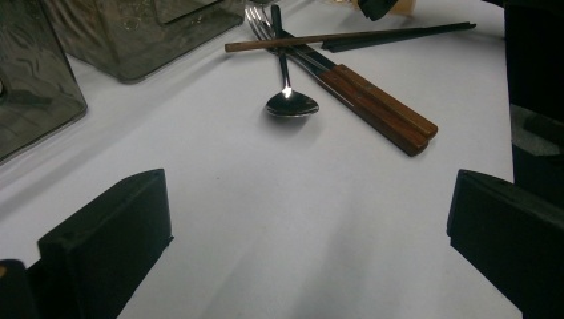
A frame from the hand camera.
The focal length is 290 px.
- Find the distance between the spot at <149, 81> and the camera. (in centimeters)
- 21.0 cm
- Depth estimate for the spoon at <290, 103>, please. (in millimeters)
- 201 mm
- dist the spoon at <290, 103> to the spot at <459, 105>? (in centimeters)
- 15.0 cm
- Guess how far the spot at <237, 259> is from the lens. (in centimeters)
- 13.2 cm
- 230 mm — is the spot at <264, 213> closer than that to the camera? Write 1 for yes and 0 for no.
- 1
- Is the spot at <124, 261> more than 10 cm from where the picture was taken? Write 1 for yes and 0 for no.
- 0
